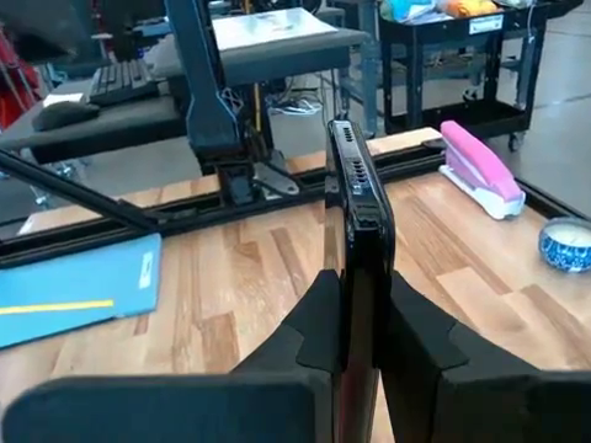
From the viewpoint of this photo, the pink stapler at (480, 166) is 53.5 cm away.
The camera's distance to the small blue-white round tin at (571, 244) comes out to 40.1 cm.
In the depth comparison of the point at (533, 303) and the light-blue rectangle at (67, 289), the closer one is the point at (533, 303).
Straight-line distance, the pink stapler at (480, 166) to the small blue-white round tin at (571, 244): 17.0 cm.
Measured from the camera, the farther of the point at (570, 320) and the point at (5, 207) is the point at (5, 207).
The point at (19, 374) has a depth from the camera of 41.4 cm.
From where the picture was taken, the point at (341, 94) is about 347.3 cm away.
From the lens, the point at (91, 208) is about 56.4 cm away.
